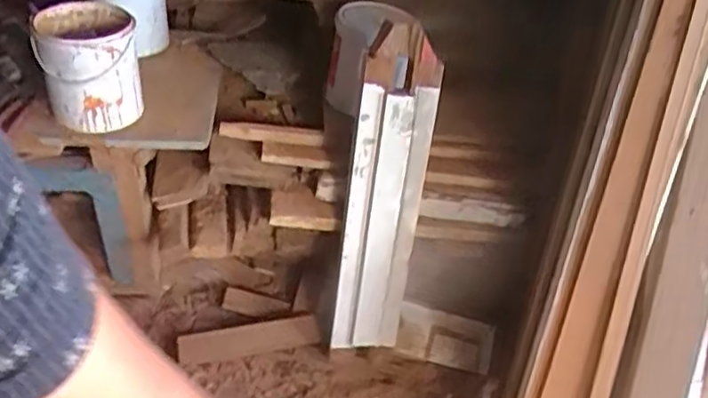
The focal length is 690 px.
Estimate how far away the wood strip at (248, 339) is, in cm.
162.9
